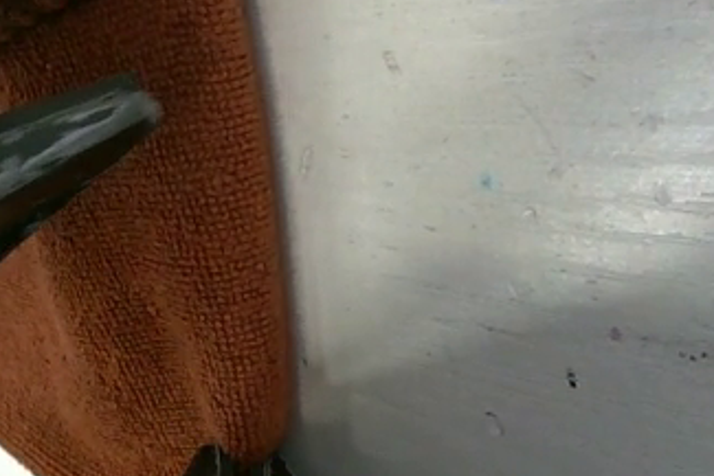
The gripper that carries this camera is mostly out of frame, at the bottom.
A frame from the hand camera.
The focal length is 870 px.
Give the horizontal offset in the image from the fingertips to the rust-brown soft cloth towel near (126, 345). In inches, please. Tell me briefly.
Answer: Around 0.8 inches to the left.
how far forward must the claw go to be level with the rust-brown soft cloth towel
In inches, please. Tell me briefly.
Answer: Estimated 0.5 inches.
